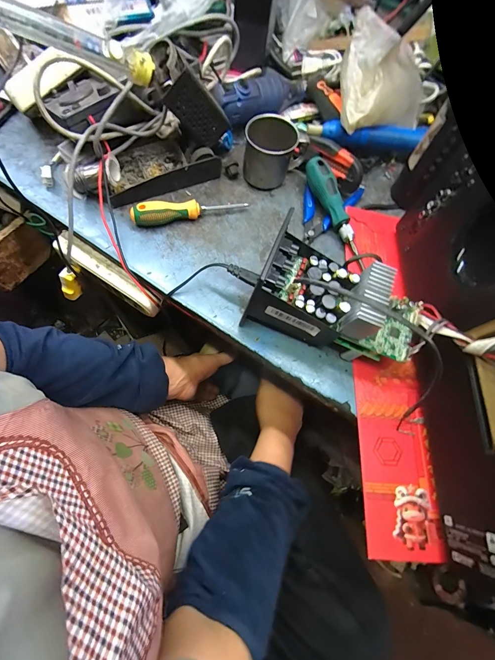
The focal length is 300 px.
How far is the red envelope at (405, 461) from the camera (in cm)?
32.4
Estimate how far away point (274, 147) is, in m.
0.379
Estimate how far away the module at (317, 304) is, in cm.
32.6
